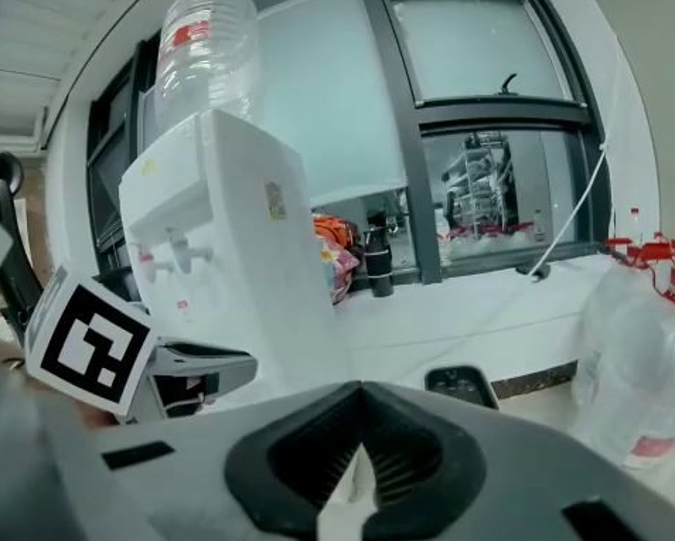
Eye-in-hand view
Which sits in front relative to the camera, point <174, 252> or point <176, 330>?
Between point <176, 330> and point <174, 252>, the nearer to the camera turns out to be point <174, 252>.
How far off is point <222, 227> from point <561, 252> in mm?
Point <222, 227> lies at a distance from point <561, 252> of about 1160 millimetres.
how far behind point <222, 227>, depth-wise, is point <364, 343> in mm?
The additional distance from the camera to point <364, 343>, beyond point <222, 227>, is 362 millimetres.
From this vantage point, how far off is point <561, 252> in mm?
The camera's distance to point <561, 252> comes out to 627 millimetres.
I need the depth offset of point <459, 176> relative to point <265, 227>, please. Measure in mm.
The distance from the camera to point <459, 176> minus the distance to point <265, 227> comes out to 539 millimetres.
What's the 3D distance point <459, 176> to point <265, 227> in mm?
Taking depth into account, point <459, 176> and point <265, 227> are 948 millimetres apart.
